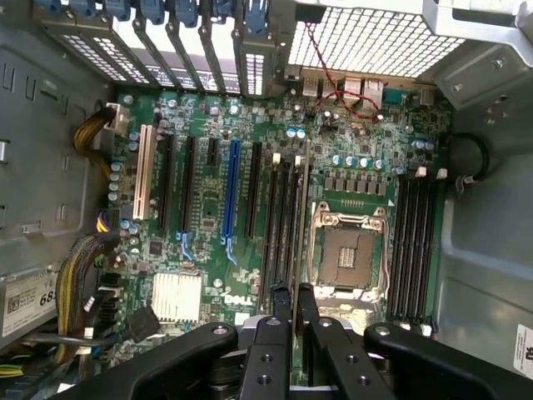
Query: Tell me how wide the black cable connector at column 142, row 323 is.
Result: It measures about 1.1 in.
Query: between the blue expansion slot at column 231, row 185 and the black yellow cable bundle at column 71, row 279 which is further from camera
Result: The more distant is the blue expansion slot.
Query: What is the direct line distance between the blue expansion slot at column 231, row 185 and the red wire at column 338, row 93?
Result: About 5.0 in.
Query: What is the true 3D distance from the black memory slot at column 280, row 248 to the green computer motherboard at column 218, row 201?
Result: Looks like 2.9 in.
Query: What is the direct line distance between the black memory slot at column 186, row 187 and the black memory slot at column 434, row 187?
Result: roughly 9.3 in
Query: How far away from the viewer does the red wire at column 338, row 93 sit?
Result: Estimated at 11.6 in.
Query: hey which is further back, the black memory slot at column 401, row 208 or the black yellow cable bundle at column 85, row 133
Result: I think the black memory slot.
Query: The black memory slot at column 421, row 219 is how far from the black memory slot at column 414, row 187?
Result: ~1.3 in
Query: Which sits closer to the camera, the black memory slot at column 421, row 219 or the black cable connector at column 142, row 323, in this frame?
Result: That's the black cable connector.
